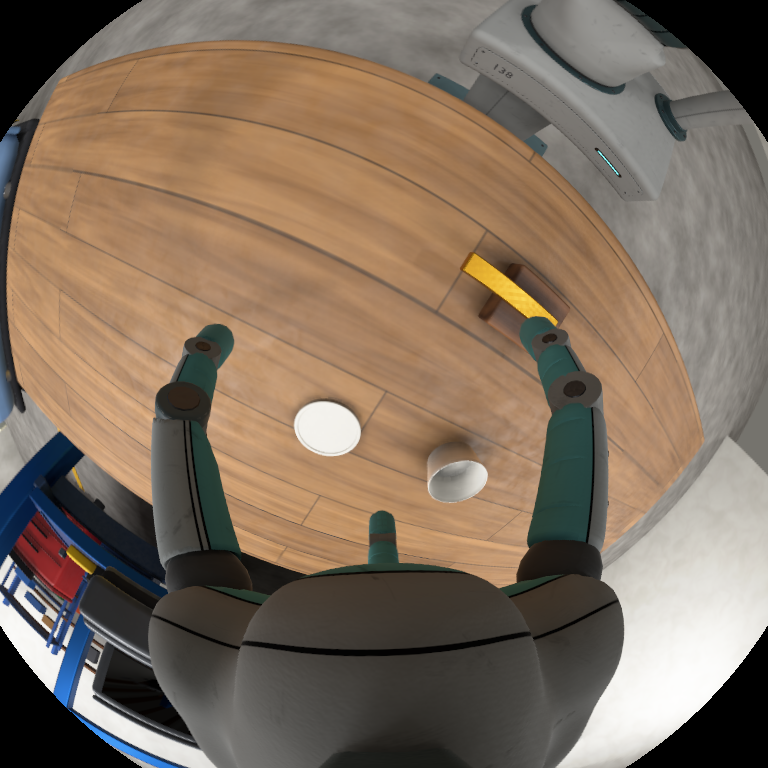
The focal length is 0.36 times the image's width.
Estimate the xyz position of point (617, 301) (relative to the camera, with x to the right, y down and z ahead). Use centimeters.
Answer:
(39.2, -13.8, 32.6)

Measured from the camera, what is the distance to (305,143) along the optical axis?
0.769 ft

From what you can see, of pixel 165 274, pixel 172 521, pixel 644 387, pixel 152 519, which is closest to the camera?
pixel 172 521

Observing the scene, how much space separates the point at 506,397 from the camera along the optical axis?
0.400 metres

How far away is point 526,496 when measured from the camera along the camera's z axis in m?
0.518

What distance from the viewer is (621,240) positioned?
0.944 meters

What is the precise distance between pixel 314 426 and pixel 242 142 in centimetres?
42.9

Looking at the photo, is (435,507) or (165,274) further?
(435,507)

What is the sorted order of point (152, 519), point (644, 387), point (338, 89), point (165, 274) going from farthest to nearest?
point (152, 519), point (644, 387), point (165, 274), point (338, 89)

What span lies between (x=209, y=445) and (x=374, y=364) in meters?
0.303

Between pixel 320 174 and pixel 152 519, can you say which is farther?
pixel 152 519

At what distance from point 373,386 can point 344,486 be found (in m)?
0.215

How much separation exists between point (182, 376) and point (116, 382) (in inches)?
21.48

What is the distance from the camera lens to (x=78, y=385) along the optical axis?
36.6 centimetres

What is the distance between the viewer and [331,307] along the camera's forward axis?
334 millimetres

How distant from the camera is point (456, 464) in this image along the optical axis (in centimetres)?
45.6

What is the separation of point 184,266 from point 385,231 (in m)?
0.288

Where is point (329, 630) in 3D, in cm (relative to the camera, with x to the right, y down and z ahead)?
(-0.5, 2.4, 1.9)

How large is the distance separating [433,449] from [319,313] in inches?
10.99

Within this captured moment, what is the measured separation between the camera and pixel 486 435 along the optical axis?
43.2cm

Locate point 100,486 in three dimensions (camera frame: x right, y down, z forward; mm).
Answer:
(-3390, 1226, 1823)

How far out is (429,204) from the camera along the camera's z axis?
0.278 metres
